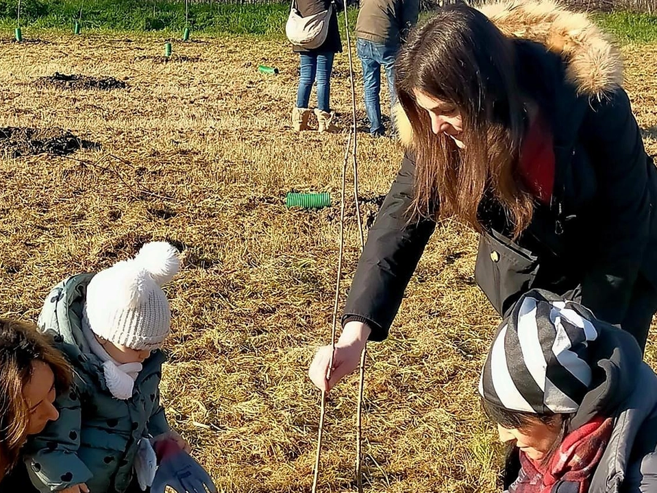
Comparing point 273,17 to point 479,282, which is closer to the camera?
point 479,282

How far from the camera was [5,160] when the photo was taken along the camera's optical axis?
6447mm

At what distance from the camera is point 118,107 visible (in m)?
9.11

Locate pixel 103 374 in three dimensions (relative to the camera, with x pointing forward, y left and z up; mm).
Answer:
(2069, 506, -286)

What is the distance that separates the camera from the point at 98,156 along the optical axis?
6.67 m

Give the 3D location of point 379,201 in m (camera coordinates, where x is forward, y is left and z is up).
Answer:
(5.74, -0.32, 0.28)

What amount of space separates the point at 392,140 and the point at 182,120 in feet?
6.95

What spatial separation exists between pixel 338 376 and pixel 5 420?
2.35ft

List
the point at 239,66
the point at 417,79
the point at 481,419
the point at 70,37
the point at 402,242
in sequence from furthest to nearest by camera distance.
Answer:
the point at 70,37 > the point at 239,66 > the point at 481,419 > the point at 402,242 > the point at 417,79

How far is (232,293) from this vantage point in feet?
14.5

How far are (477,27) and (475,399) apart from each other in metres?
2.08

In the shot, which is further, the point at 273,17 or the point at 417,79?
the point at 273,17

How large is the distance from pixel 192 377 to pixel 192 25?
15447 mm

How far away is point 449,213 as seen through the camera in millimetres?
2037

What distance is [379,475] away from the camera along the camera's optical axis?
306 centimetres

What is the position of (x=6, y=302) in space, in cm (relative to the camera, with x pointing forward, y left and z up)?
(420, 147, -26)

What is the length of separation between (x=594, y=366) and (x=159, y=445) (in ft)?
3.94

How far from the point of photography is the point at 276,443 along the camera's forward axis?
321 centimetres

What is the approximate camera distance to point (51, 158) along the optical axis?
658cm

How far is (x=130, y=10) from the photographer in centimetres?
1914

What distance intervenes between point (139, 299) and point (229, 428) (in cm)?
139

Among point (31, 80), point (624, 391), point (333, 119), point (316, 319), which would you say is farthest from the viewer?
point (31, 80)
